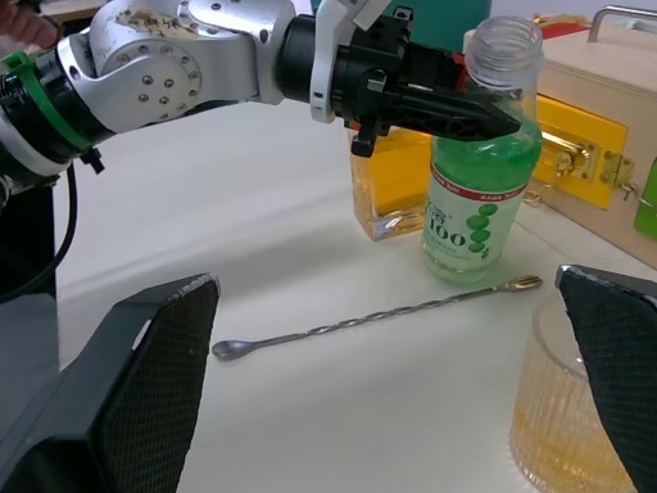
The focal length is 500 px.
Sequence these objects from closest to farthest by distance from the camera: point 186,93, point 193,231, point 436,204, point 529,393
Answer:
1. point 529,393
2. point 186,93
3. point 436,204
4. point 193,231

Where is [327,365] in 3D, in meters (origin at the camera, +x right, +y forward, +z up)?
(-0.001, 0.345, -0.081)

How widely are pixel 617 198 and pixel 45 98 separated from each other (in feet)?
1.322

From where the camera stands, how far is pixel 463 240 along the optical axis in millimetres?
359

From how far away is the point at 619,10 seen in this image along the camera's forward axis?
40.0cm

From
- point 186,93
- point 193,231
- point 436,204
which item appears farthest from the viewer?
point 193,231

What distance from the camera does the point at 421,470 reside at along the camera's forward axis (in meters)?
0.278

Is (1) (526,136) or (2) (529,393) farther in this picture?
(1) (526,136)

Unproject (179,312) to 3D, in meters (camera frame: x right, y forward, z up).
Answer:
(-0.024, 0.080, -0.010)

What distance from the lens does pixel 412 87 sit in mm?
284

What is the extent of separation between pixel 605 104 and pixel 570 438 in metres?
0.271

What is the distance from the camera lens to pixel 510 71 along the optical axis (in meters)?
0.274

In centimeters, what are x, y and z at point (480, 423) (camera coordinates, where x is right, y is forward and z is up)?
(9.0, 29.9, -10.6)

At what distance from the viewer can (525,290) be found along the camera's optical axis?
0.388 metres

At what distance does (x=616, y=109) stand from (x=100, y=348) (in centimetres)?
41.1

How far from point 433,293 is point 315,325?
9.6cm

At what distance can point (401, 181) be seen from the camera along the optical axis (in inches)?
17.07

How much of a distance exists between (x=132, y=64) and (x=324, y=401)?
8.82 inches

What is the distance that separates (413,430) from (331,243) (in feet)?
0.669

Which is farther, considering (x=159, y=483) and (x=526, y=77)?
(x=526, y=77)

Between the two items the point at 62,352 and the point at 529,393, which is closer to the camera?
the point at 529,393

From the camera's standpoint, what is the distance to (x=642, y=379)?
74mm

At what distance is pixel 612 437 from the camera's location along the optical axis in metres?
0.084
